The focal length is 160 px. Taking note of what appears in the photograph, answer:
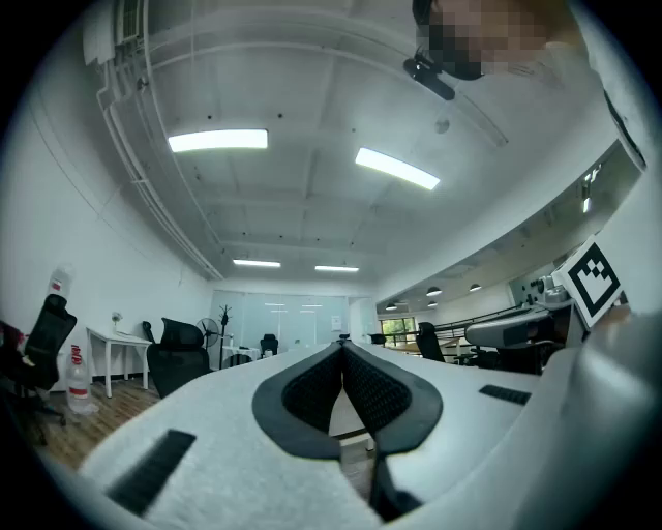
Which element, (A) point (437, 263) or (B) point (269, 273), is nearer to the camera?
(A) point (437, 263)

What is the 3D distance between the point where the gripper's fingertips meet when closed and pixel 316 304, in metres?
4.796

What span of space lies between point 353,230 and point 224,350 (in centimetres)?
437.2

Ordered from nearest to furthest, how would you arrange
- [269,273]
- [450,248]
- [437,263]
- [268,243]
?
[450,248] → [437,263] → [268,243] → [269,273]

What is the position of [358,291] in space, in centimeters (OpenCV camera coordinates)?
(73.4, 90.5, 530.5)

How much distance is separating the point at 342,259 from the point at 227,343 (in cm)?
431.8

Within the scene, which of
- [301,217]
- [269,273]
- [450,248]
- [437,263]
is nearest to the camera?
[450,248]

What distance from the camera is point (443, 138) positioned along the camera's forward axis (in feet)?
5.863

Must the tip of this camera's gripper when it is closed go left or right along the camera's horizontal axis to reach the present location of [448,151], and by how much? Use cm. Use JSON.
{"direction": "right", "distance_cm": 188.2}

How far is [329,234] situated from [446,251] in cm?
290.2

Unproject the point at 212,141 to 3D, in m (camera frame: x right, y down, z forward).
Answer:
(-1.249, -1.245, 1.076)

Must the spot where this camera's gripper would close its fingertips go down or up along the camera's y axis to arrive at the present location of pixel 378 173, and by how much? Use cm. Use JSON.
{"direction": "up", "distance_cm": 176.3}

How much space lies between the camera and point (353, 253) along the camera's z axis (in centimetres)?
468.4

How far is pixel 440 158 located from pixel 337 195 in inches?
81.59

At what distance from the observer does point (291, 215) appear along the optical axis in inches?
138.94

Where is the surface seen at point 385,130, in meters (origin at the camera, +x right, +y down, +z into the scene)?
(0.710, -1.981, 1.841)

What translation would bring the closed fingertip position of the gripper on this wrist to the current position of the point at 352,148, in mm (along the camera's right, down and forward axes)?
(231, -1900, 2033)

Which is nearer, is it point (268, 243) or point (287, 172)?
point (287, 172)

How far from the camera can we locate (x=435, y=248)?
3.129 m

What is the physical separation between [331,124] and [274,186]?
1.590 m

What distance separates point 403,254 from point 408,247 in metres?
0.232

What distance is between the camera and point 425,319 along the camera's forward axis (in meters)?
5.555

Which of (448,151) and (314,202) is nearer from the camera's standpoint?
(448,151)

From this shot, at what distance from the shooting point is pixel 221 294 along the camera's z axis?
405.9 centimetres

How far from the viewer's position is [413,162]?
2306 millimetres

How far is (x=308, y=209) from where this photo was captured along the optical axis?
3372 millimetres

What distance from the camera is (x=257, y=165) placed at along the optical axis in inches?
90.38
